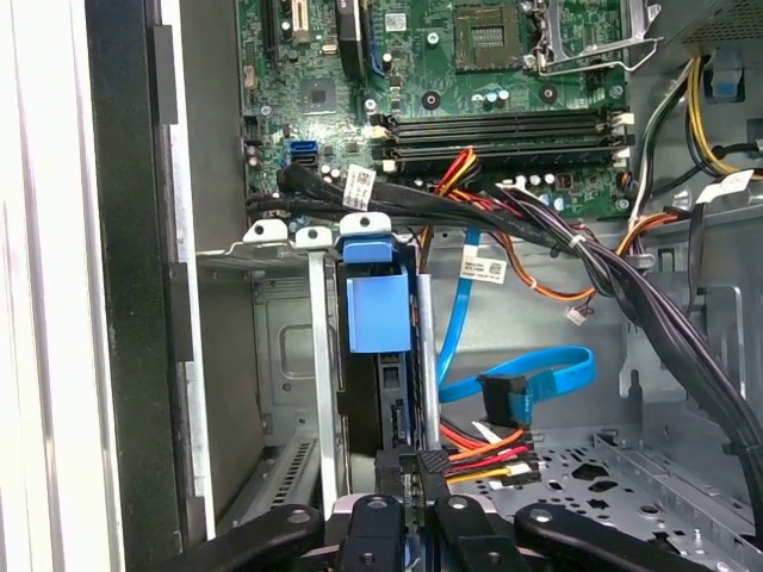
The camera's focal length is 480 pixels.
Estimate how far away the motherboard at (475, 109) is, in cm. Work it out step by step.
Actual span ≈ 23.8 cm
Edge pixels: (242, 109), (625, 109)
Span in the image = 625 − 242 = 383 px
Depth = focal length × actual span ÷ span in the image = 480 × 23.8 ÷ 383 = 29.8 cm
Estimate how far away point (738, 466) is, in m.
0.225
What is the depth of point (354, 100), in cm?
30.0
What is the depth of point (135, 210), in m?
0.145
